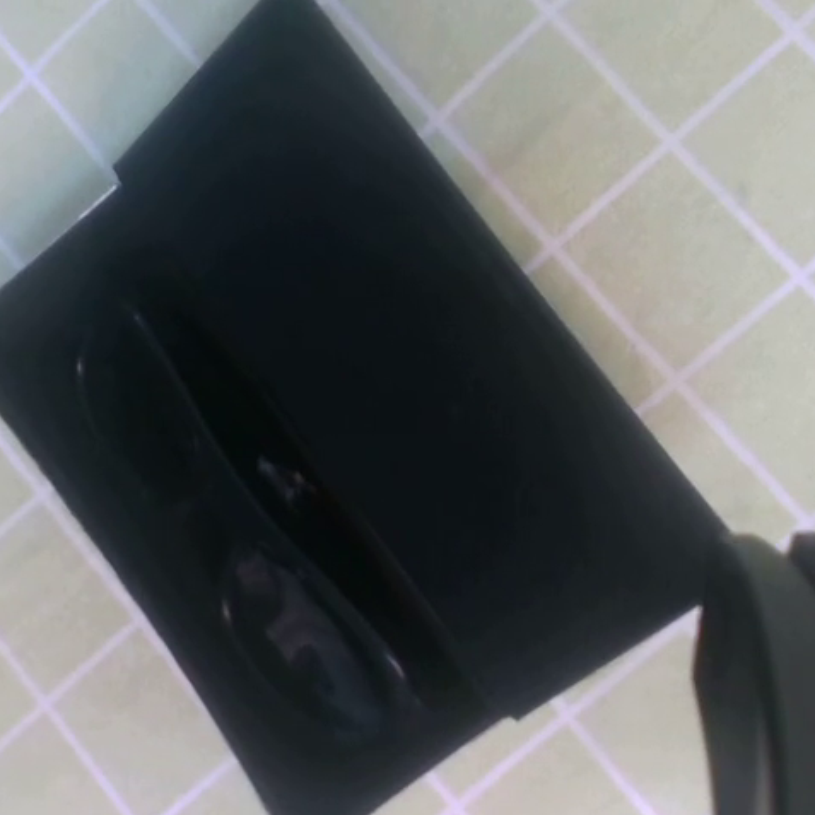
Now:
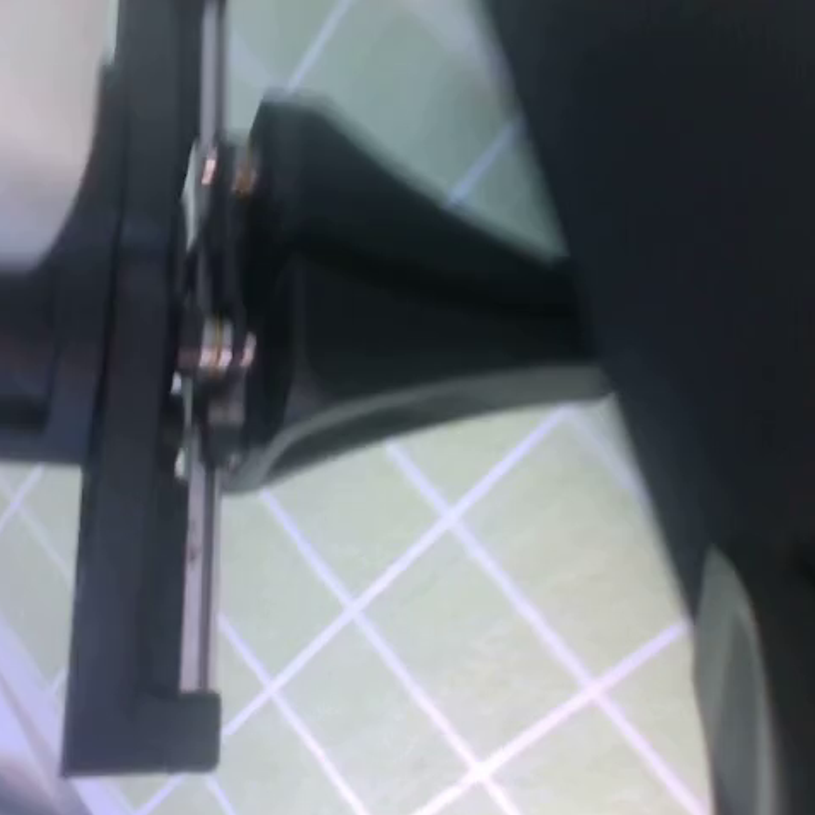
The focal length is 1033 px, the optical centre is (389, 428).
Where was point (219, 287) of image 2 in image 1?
moved
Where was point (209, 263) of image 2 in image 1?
moved
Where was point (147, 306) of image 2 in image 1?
moved
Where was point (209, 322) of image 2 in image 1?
moved
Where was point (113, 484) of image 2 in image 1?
moved
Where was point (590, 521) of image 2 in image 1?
[55, 573]
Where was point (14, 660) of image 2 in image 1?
out of view
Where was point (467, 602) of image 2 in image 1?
out of view
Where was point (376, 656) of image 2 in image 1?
out of view
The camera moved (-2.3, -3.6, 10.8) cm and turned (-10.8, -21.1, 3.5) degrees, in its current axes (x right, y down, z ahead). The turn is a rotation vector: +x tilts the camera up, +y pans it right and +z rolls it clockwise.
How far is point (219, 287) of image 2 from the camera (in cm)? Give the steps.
In image 1: it moved, so can't triangulate
Depth ≈ 14.5 cm
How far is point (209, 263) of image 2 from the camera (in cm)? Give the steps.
In image 1: it moved, so can't triangulate
Depth ≈ 14.5 cm
